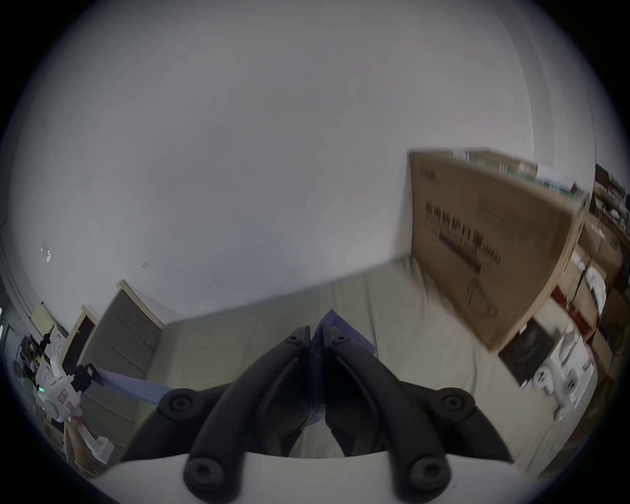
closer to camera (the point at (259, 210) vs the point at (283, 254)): The point at (259, 210).
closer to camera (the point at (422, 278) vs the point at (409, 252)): The point at (422, 278).
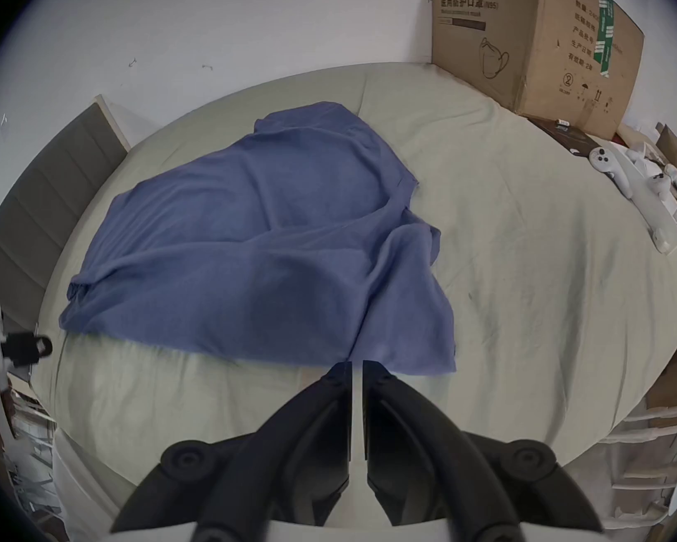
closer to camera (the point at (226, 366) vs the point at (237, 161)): The point at (226, 366).
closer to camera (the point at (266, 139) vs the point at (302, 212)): The point at (302, 212).
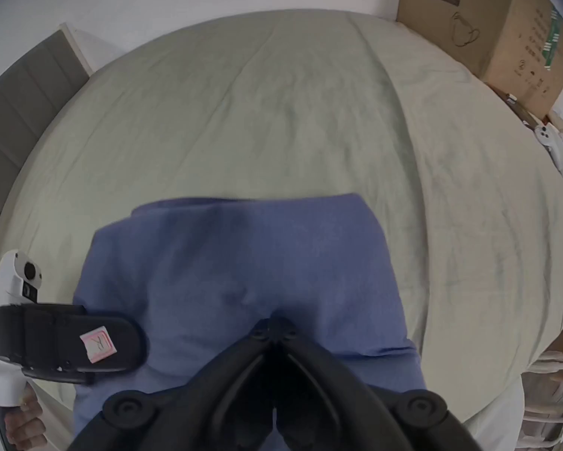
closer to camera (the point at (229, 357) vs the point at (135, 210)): The point at (229, 357).
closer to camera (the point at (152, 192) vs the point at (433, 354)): The point at (433, 354).
